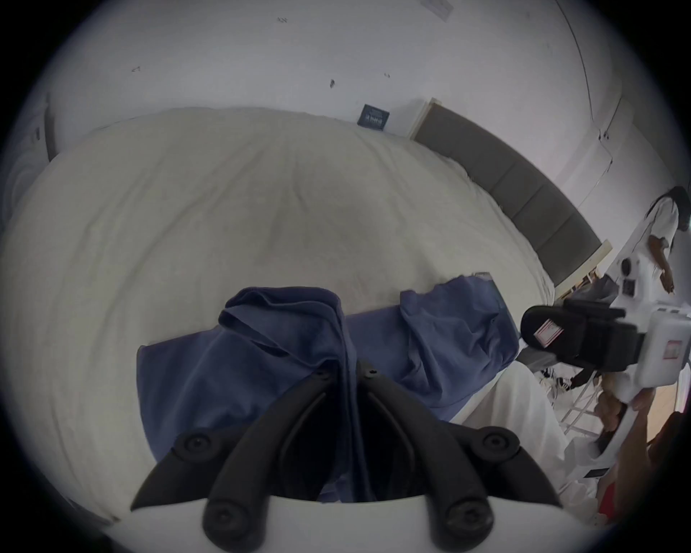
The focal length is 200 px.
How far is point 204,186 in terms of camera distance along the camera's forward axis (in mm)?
240

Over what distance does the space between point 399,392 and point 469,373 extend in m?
0.16

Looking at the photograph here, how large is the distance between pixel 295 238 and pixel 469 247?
384mm

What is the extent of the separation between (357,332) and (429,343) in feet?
0.26

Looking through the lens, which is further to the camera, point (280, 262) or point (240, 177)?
point (240, 177)

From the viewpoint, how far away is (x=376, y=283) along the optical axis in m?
0.25

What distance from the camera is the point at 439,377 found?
0.563 ft

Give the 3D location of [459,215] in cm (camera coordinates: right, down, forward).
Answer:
(31.5, -17.2, 49.8)

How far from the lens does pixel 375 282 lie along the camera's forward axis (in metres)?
0.25

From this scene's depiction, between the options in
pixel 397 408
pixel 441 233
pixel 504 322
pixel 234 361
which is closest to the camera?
pixel 397 408

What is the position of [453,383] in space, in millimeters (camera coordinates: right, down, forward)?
(110, 109, 174)

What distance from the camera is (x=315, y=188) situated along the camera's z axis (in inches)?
12.72

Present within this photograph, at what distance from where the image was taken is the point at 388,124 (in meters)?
1.00

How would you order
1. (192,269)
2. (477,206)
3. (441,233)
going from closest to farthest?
(192,269), (441,233), (477,206)

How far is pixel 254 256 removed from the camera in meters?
0.21

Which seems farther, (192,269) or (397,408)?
(192,269)

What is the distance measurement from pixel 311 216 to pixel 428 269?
0.644 feet

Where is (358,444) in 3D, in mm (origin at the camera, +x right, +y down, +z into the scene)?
(6, 78, 75)

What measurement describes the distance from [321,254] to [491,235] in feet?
1.83

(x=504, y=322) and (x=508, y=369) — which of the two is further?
(x=508, y=369)

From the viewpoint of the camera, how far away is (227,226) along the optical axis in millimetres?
218

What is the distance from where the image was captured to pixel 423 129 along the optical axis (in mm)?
947

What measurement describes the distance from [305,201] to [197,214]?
15.7 centimetres
